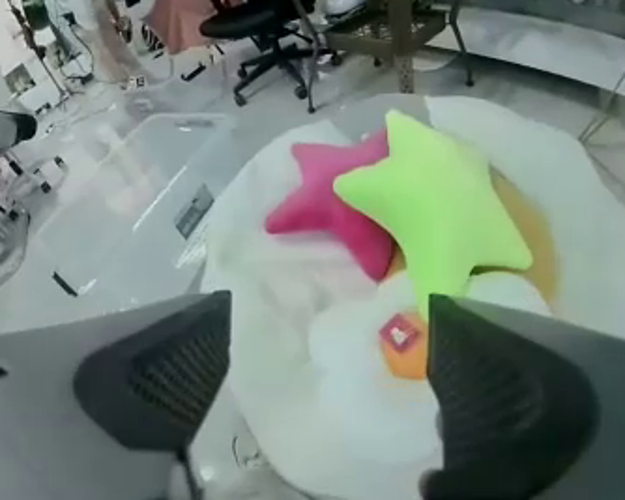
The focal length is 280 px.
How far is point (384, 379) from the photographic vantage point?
41.1 cm

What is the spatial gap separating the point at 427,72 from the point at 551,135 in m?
0.922

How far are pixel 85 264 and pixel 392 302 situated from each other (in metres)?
0.957

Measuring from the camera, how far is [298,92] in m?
1.246

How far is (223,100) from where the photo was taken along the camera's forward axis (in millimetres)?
1481

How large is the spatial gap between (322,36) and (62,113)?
3376mm

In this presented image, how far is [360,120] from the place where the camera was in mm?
743

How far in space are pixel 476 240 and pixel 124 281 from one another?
73.0 centimetres

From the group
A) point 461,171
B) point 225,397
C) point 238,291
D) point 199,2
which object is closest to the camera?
point 461,171

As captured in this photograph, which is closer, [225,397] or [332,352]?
[332,352]

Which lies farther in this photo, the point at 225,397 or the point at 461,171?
the point at 225,397

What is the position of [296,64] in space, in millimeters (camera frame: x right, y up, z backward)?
(-110, 1131, -1493)

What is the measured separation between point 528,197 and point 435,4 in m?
1.583

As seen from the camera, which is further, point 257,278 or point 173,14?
point 173,14

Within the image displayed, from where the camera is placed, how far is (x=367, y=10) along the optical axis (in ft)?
3.090

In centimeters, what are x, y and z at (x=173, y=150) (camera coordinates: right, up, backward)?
(-57.3, 37.2, -103.4)

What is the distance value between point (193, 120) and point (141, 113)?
0.879 m

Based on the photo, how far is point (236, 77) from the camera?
1.624 metres

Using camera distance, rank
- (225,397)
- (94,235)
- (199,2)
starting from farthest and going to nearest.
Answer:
(199,2)
(94,235)
(225,397)

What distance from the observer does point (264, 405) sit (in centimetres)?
45.2

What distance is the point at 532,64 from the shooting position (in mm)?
796

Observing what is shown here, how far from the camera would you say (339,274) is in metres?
0.574

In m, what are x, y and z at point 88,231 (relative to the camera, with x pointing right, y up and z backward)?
(-0.748, 0.017, -0.835)
